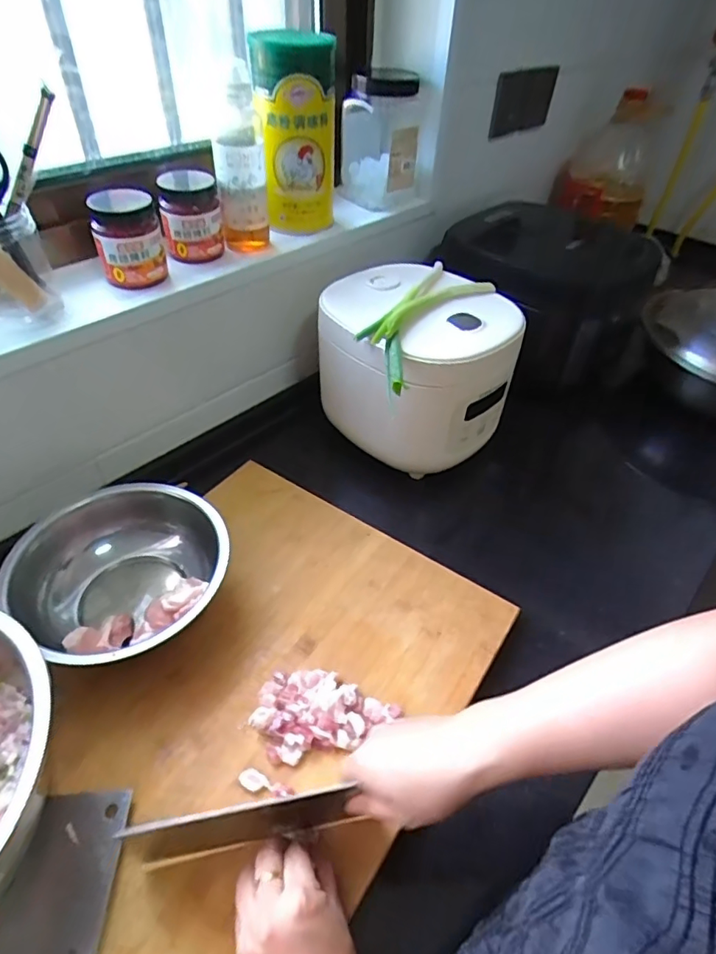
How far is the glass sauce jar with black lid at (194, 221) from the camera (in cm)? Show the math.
Edge pixels: (184, 168), (196, 263)
Actual size ≈ 11.5 cm
Apparent size = sqrt((196 - 184)^2 + (263 - 168)^2) = 96 px
Focal length ≈ 540 px
Distance = focal length * actual size / apparent size = 540 * 11.5 / 96 = 64.7 cm
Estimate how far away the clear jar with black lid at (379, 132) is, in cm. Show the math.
Edge pixels: (390, 68), (370, 210)
Actual size ≈ 22.0 cm
Apparent size = sqrt((390 - 370)^2 + (210 - 68)^2) = 143 px
Distance = focal length * actual size / apparent size = 540 * 22.0 / 143 = 83.1 cm
